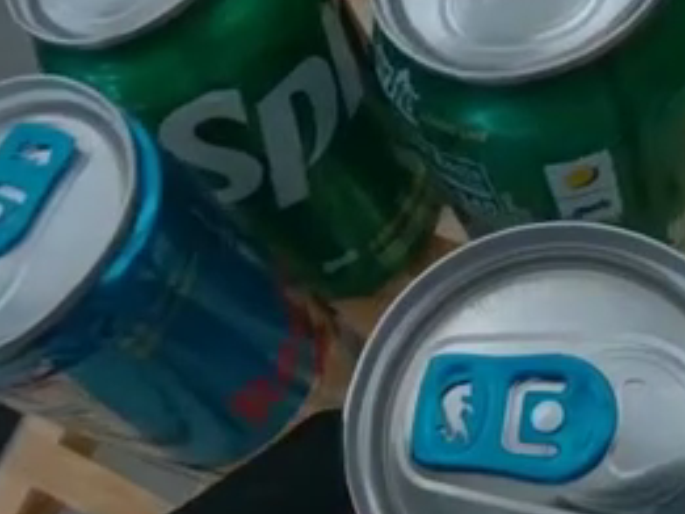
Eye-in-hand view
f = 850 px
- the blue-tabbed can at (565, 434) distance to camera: 8.9 cm
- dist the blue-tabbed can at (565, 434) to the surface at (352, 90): 12.7 cm
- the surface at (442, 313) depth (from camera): 10.5 cm
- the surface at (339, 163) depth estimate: 21.2 cm
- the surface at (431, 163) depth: 16.0 cm
